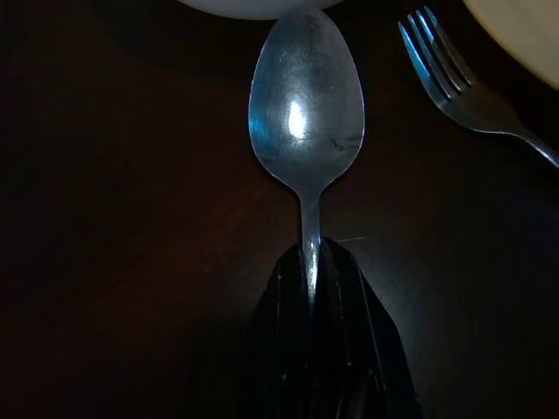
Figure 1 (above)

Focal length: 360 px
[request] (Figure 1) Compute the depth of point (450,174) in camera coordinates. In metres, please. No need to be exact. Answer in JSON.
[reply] {"answer_m": 0.12}
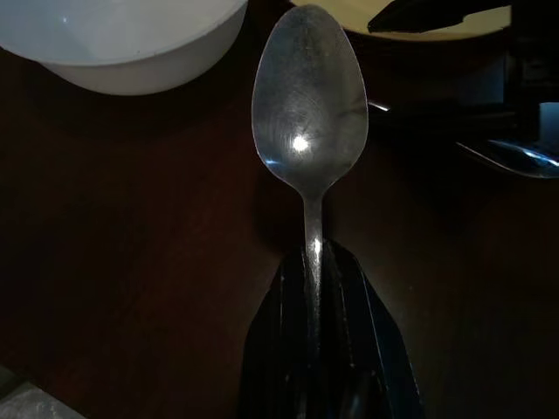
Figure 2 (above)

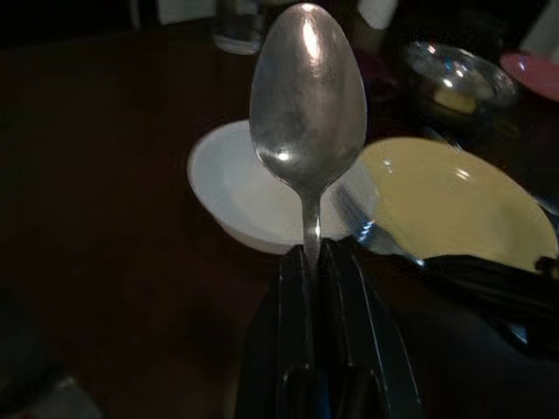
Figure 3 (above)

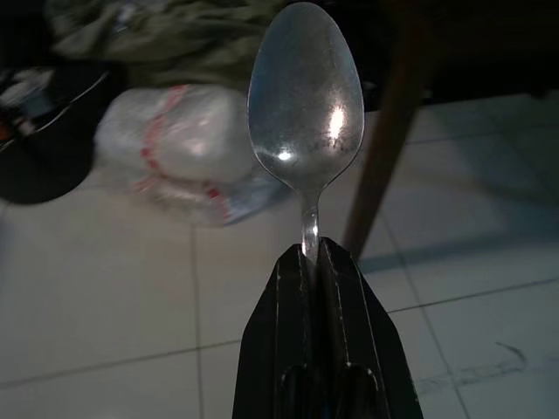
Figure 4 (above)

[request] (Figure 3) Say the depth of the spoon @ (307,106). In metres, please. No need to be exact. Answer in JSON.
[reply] {"answer_m": 0.12}
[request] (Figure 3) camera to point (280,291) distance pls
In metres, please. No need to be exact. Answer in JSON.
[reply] {"answer_m": 0.08}
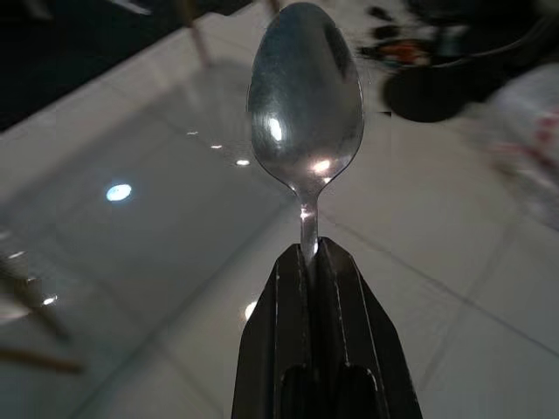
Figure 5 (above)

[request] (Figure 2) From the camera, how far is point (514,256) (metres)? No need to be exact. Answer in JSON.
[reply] {"answer_m": 0.16}
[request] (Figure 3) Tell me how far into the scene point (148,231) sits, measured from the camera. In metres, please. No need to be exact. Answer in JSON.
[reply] {"answer_m": 0.29}
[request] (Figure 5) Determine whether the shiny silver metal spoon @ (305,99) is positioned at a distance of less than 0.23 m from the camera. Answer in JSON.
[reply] {"answer": true}
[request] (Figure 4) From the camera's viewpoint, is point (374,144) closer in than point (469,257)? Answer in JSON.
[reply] {"answer": true}
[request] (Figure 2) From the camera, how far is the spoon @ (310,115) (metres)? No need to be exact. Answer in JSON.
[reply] {"answer_m": 0.12}
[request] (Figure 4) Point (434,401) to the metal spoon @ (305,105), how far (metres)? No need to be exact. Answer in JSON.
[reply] {"answer_m": 0.86}
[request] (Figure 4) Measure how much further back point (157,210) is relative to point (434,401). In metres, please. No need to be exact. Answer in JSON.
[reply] {"answer_m": 0.26}
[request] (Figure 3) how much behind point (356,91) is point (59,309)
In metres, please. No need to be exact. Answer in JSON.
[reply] {"answer_m": 0.11}
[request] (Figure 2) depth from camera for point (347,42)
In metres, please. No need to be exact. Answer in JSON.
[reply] {"answer_m": 0.12}
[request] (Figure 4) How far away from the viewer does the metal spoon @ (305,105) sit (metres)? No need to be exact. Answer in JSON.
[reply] {"answer_m": 0.12}
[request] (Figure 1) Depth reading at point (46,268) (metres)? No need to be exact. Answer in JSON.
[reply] {"answer_m": 0.11}
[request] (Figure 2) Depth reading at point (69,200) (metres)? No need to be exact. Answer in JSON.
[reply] {"answer_m": 0.18}
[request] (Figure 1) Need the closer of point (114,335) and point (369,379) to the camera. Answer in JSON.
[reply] {"answer": "point (369,379)"}
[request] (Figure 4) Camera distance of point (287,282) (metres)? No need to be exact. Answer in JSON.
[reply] {"answer_m": 0.08}
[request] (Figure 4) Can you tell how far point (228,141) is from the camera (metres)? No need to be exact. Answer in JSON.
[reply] {"answer_m": 0.86}
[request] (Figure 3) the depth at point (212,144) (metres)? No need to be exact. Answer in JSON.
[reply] {"answer_m": 0.30}
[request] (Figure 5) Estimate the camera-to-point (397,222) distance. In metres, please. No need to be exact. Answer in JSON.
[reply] {"answer_m": 0.98}
